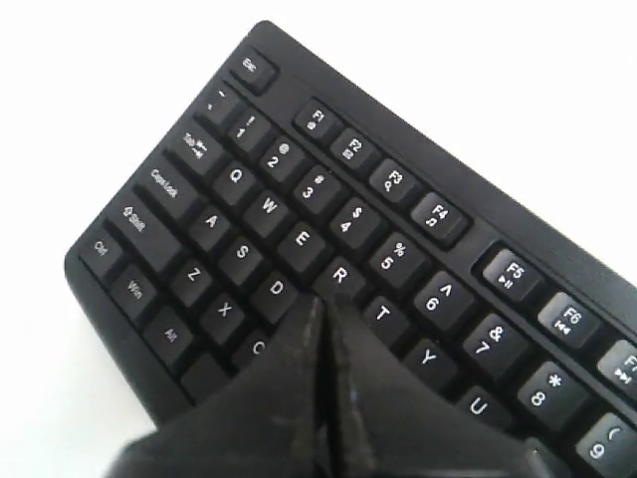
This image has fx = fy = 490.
### Does the end effector need a leftward or rightward shift to align with the keyboard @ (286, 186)? Reply in plain English.
The keyboard lies to the gripper's left.

### How far should I advance the hand so its fingertips are level with the keyboard? No need to be exact. Reply in plain English.
The forward distance from the fingertips along the gripper's pointing direction to the keyboard is 73 millimetres.

